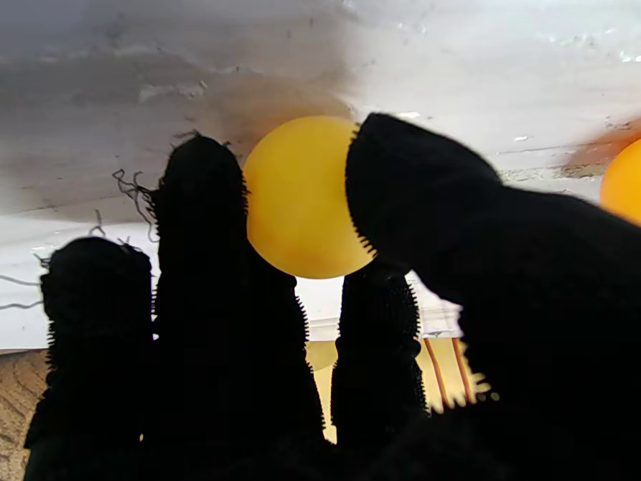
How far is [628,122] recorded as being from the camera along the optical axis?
12.9cm

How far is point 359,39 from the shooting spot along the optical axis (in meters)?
0.081

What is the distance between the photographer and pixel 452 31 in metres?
0.084

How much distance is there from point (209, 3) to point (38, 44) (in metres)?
0.034

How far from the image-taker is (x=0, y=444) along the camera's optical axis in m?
0.328

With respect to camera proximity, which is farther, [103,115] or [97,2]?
[103,115]

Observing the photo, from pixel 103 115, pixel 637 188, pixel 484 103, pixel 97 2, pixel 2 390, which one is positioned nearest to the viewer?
pixel 97 2

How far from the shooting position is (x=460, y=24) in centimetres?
8.2

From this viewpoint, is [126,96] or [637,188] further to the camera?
[637,188]

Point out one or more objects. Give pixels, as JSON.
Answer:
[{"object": "ball", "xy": [301, 194]}]

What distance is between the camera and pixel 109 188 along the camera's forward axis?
113mm

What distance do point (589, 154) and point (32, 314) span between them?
0.930ft

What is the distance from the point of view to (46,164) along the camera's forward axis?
97 mm

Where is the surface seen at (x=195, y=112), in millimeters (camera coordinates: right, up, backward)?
(-30, 31, -91)

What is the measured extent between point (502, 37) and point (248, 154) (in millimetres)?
66

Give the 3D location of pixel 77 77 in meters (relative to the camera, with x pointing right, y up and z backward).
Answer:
(-0.050, 0.034, -0.075)

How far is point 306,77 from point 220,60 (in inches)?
0.77

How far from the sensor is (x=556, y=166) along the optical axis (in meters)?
0.148
